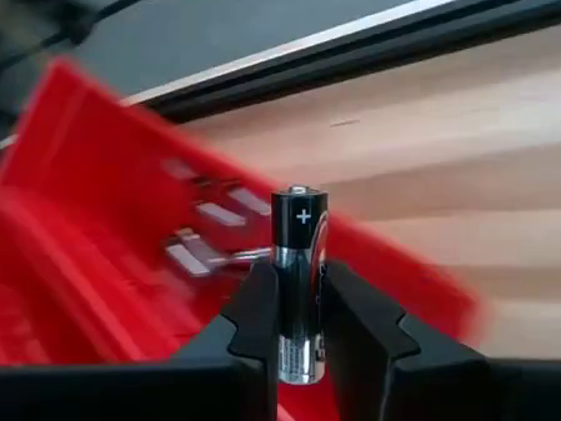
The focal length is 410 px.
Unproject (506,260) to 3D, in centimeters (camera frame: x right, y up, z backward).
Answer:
(11.1, -2.5, -20.2)

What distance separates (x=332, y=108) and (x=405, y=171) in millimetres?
69

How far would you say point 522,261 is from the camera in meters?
0.20

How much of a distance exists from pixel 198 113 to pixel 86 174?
0.339 ft

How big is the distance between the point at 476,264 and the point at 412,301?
0.05 metres

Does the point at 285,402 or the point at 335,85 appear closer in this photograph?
the point at 285,402

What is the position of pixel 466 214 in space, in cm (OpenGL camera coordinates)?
(9.8, -0.2, -21.6)

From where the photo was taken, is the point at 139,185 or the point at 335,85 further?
the point at 139,185

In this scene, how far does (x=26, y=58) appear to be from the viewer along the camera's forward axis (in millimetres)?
2481

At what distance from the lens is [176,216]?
316 millimetres

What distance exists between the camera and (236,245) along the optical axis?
281 millimetres

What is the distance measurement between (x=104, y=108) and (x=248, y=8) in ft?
4.84

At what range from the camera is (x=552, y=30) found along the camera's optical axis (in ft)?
0.69

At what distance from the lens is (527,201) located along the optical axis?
203 mm

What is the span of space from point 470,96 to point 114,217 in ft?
0.92

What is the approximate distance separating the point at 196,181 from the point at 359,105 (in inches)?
5.25

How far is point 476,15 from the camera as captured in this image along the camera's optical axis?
22.6 centimetres

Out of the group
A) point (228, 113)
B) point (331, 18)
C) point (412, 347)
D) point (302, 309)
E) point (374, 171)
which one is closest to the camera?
point (412, 347)

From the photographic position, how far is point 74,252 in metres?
0.23

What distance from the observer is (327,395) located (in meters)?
0.22

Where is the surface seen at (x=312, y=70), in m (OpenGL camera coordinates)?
(0.022, 0.095, -0.275)

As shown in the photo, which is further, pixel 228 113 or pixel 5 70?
pixel 5 70

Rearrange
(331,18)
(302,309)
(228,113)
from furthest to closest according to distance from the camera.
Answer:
(331,18) → (228,113) → (302,309)
